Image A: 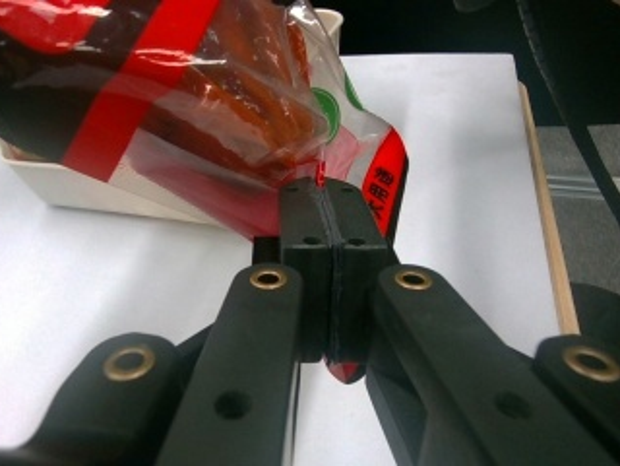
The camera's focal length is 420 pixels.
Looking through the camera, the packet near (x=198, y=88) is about nine centimetres away.
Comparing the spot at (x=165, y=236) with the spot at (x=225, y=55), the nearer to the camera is the spot at (x=225, y=55).
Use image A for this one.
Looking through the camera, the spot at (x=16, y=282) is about twenty-six centimetres away.
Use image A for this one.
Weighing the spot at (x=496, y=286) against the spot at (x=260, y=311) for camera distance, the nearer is the spot at (x=260, y=311).
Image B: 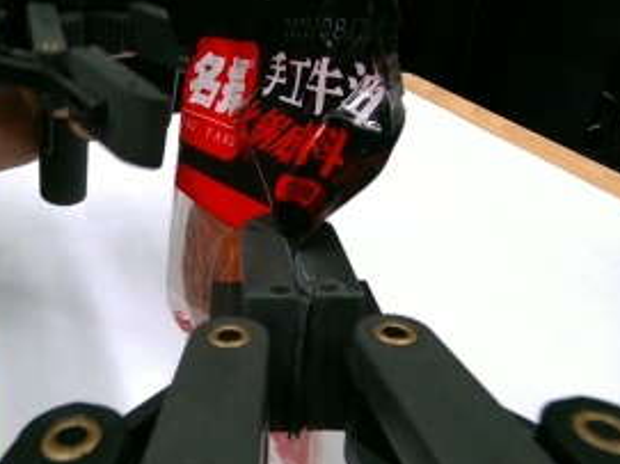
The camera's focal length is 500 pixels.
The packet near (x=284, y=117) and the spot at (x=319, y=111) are one centimetre apart.
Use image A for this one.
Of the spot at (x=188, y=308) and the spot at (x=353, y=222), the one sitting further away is the spot at (x=188, y=308).
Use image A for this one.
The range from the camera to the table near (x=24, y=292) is twenty-six centimetres.
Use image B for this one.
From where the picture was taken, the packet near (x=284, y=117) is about ten centimetres away.
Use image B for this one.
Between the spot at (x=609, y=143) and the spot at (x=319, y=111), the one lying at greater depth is the spot at (x=609, y=143).
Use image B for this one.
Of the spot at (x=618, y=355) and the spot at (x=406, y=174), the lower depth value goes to the spot at (x=618, y=355).
